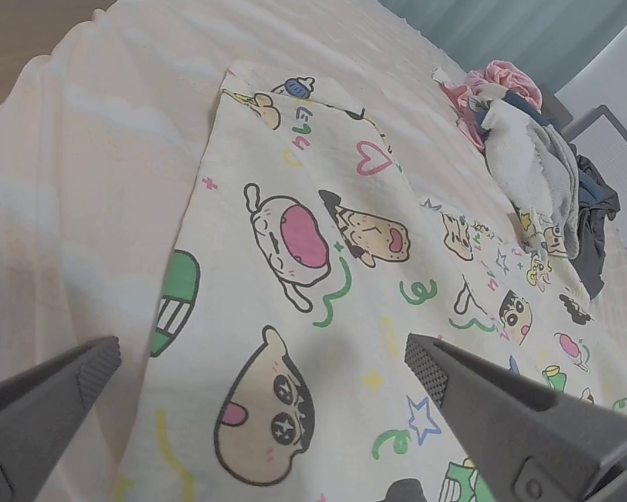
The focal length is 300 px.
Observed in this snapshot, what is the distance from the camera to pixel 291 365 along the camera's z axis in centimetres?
11.4

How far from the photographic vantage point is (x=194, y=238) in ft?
0.346

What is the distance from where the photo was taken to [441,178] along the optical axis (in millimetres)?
288

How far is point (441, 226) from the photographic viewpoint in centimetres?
23.7

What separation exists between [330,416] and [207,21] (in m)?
0.282

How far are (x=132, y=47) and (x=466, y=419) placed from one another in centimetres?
23.8

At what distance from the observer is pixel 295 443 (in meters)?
0.097

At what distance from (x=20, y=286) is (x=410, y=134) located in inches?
12.85

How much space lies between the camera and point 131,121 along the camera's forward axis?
4.60 inches

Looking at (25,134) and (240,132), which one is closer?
(25,134)

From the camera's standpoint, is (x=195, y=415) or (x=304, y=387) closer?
(x=195, y=415)

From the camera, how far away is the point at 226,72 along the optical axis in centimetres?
17.5

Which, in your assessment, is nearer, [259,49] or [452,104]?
[259,49]

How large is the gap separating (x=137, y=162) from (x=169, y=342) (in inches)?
2.94

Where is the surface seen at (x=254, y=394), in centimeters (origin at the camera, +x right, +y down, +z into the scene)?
(-1.8, 4.8, 9.8)

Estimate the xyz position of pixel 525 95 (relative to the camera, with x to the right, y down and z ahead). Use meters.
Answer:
(0.440, -0.283, 0.504)

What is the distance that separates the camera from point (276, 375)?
107 mm

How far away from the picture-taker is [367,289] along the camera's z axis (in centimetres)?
15.8

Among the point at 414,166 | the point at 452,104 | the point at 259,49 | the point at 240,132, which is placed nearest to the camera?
the point at 240,132

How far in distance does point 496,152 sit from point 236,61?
1.318 feet

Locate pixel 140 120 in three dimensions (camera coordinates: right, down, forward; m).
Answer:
(-0.081, -0.060, 0.120)

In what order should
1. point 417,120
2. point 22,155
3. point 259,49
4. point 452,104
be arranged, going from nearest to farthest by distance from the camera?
point 22,155, point 259,49, point 417,120, point 452,104

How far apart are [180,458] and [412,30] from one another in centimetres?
114.3
